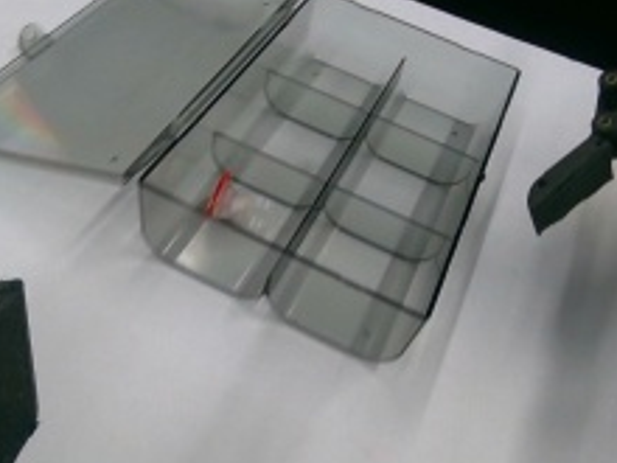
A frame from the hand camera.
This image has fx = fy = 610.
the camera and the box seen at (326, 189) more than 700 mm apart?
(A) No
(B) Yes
A
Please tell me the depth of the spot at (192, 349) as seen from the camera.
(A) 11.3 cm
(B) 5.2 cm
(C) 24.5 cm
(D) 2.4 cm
C
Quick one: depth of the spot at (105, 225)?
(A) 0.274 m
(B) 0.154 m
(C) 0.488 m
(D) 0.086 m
A
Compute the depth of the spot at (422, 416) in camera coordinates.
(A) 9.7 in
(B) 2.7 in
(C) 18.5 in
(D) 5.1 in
A
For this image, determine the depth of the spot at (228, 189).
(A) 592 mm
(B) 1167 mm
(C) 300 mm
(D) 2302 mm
C
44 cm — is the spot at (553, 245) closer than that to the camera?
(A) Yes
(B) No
A
